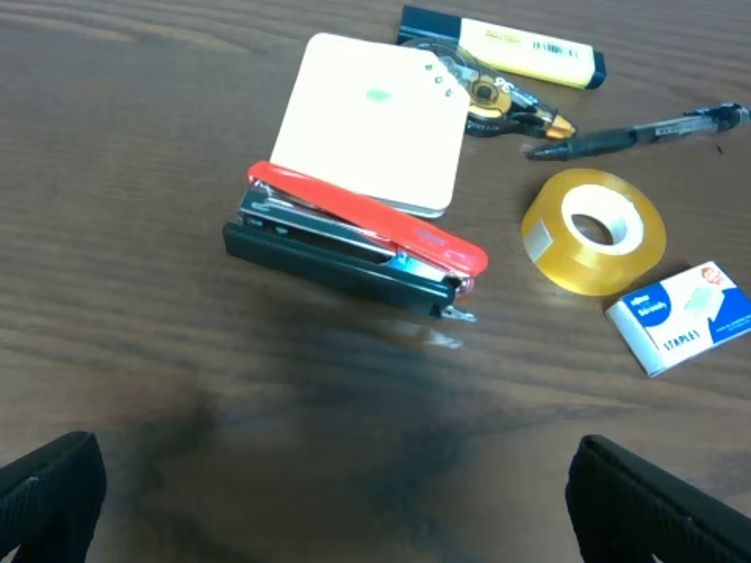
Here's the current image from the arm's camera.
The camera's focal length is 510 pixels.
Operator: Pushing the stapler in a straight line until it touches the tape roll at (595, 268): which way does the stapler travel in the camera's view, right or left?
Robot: Right.
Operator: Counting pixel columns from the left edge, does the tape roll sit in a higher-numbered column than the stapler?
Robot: Yes.
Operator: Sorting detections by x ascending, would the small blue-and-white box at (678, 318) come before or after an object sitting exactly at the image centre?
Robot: After.
